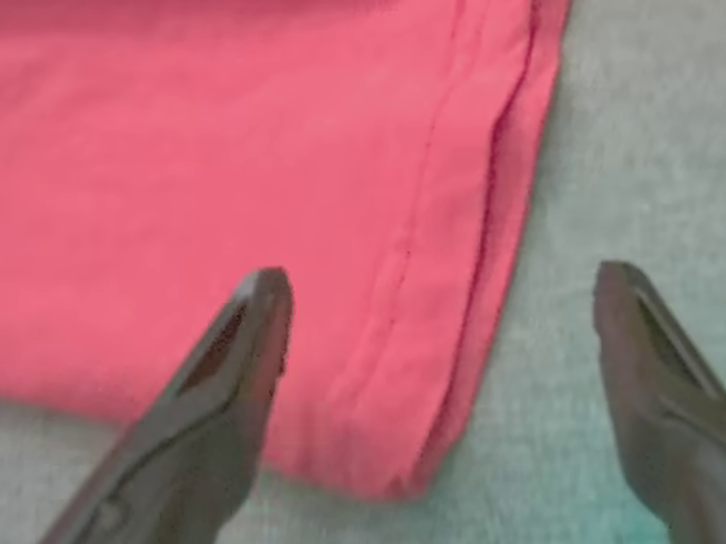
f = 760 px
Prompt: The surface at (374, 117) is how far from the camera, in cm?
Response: Maybe 15.7 centimetres.

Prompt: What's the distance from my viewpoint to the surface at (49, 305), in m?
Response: Looks like 0.150 metres.

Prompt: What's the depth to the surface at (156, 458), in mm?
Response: The camera is 79 millimetres from the surface at (156, 458).

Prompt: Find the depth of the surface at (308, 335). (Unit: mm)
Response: Looks like 134 millimetres.

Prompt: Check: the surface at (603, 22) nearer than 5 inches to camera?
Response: no

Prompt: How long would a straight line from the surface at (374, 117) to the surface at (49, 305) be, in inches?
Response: ~2.9 inches

